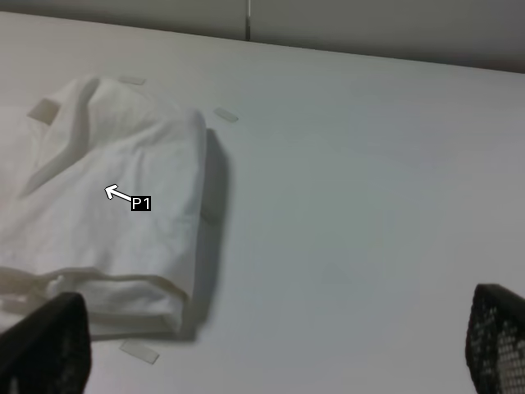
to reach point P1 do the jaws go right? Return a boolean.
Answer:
false
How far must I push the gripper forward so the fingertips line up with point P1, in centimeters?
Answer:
about 26.6 cm
